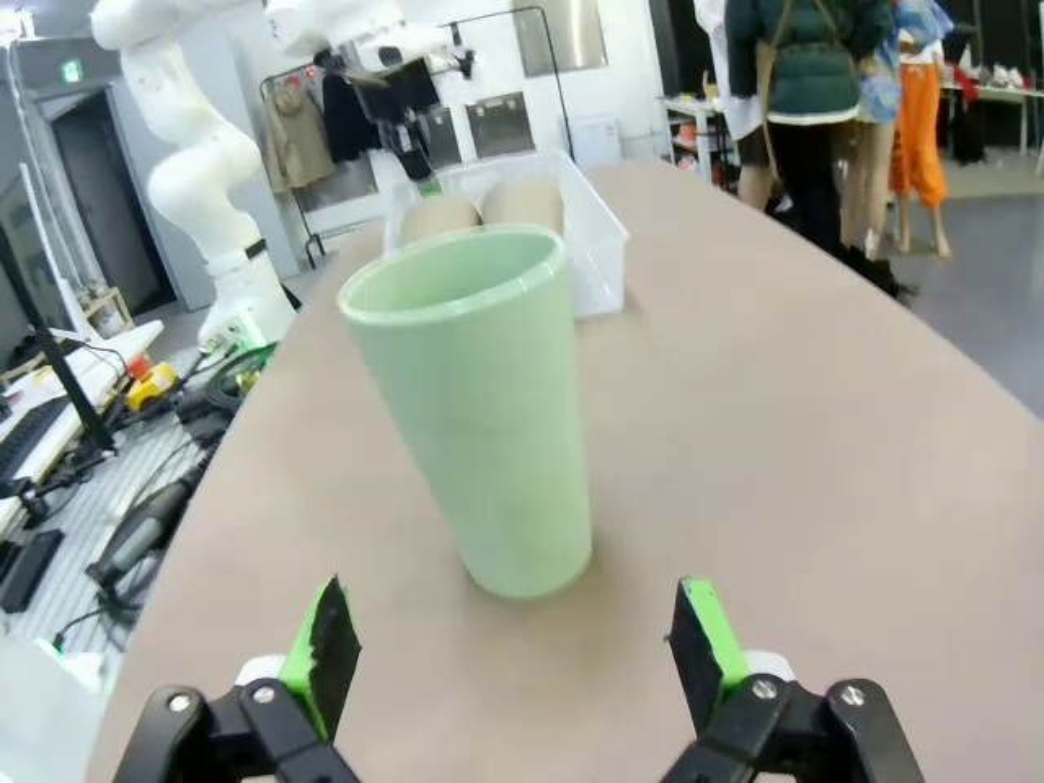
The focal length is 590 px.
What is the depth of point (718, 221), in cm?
66.8
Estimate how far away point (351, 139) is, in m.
3.462
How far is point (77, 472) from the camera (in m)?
0.667
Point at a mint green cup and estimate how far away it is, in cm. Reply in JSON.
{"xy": [477, 410], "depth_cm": 20.4}
